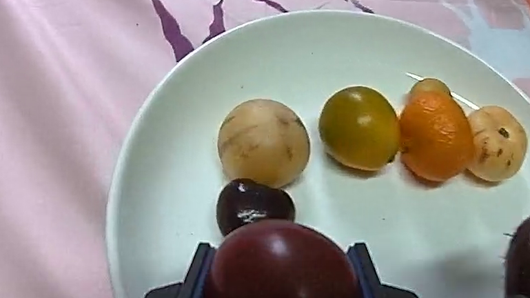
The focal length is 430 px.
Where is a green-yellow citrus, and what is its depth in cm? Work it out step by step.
Location: (360, 129)
Endpoints: (357, 85), (361, 171)
Size in pixels = sqrt((361 - 357)^2 + (171 - 85)^2) = 86 px
Real size: about 4.1 cm
Distance from the camera = focal length * real size / size in pixels = 430 * 4.1 / 86 = 20.5 cm
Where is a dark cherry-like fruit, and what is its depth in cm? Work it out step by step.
Location: (253, 208)
Endpoints: (215, 211), (288, 194)
Size in pixels = sqrt((288 - 215)^2 + (211 - 194)^2) = 75 px
Real size: about 3.1 cm
Distance from the camera = focal length * real size / size in pixels = 430 * 3.1 / 75 = 17.8 cm
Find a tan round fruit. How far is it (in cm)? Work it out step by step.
Location: (263, 143)
Endpoints: (217, 134), (309, 149)
Size in pixels = sqrt((309 - 217)^2 + (149 - 134)^2) = 93 px
Real size: about 4.1 cm
Distance from the camera = focal length * real size / size in pixels = 430 * 4.1 / 93 = 19.0 cm
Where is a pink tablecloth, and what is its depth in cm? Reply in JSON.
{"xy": [5, 156], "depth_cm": 19.0}
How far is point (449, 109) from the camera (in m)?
0.198
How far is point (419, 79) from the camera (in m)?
0.254
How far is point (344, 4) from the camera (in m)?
0.306
